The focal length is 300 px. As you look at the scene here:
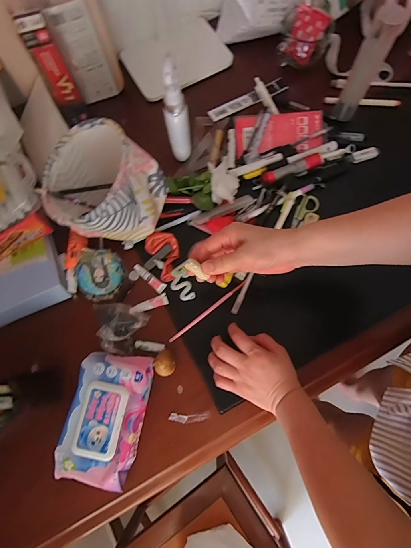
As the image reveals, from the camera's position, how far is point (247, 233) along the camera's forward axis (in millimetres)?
357

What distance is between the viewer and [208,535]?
69.5cm

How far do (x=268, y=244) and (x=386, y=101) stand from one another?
50.6 cm

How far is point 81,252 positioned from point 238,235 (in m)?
0.290

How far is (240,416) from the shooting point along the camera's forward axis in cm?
45.6

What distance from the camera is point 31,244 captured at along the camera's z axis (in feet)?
1.656

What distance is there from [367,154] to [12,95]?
2.305 ft

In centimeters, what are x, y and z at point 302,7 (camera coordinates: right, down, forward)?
(18.8, -51.8, 58.2)

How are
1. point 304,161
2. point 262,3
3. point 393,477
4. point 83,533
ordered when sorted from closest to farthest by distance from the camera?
point 393,477, point 83,533, point 304,161, point 262,3

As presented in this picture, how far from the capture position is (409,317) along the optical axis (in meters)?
0.503

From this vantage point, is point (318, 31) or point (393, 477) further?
point (318, 31)

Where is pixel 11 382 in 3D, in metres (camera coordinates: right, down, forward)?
(-0.261, 0.145, 0.402)

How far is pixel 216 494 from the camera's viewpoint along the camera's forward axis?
2.590 feet

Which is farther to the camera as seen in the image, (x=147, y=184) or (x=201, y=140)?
(x=201, y=140)

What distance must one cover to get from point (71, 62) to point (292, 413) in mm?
697

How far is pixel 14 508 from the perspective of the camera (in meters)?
0.428

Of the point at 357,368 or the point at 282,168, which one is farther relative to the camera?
the point at 282,168

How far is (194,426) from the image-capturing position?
459 millimetres

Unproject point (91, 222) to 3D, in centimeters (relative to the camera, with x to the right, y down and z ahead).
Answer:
(-16.0, -7.2, 42.1)

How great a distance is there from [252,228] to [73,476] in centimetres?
40.6

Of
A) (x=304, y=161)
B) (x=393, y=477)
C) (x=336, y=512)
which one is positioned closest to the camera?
(x=336, y=512)

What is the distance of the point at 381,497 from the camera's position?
0.282 m

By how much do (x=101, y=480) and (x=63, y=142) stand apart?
48.2cm
